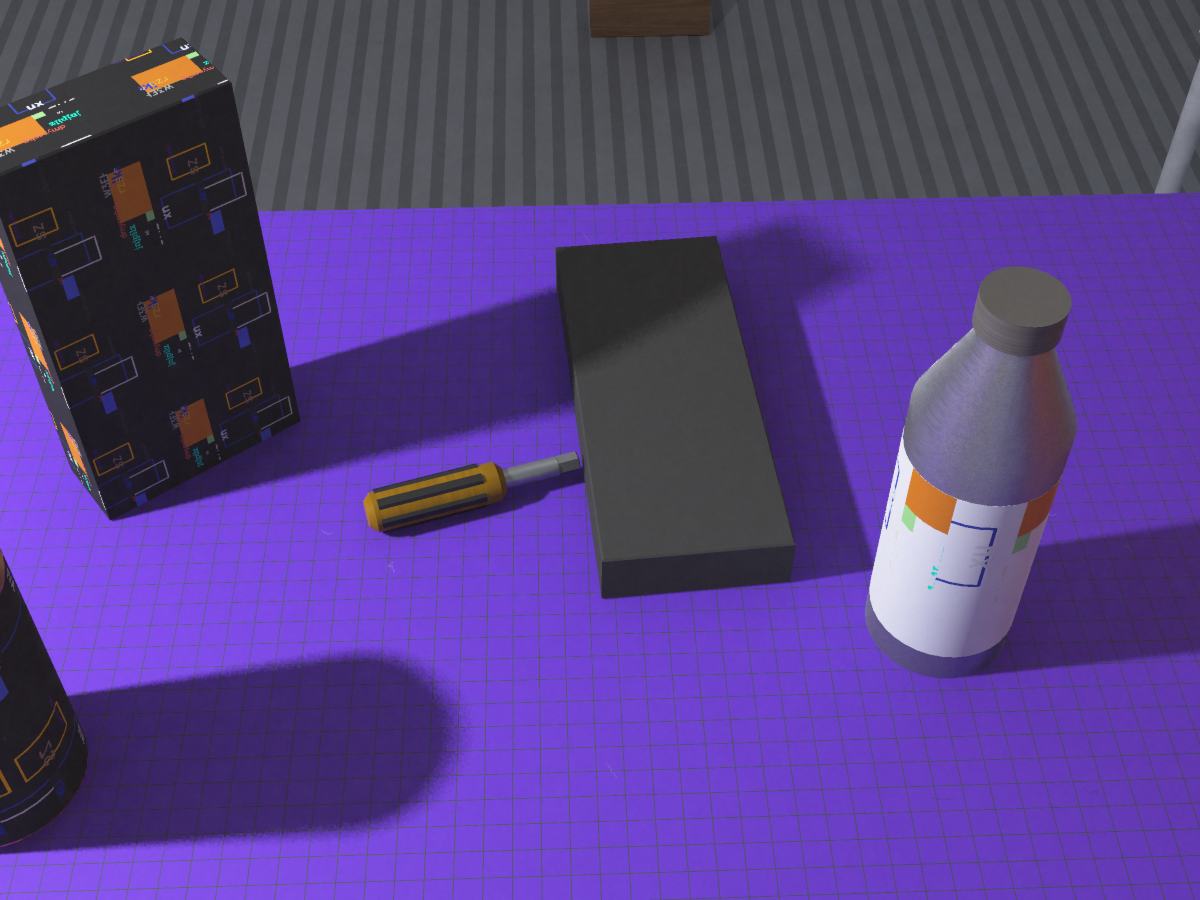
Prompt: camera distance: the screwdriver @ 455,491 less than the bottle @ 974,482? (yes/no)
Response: no

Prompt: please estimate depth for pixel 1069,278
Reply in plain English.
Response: I'd say 78.3 cm.

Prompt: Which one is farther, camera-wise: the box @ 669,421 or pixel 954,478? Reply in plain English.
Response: The more distant is the box @ 669,421.

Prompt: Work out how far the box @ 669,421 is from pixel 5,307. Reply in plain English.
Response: roughly 34.4 cm

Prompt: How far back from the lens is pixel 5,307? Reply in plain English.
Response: About 76.6 cm.

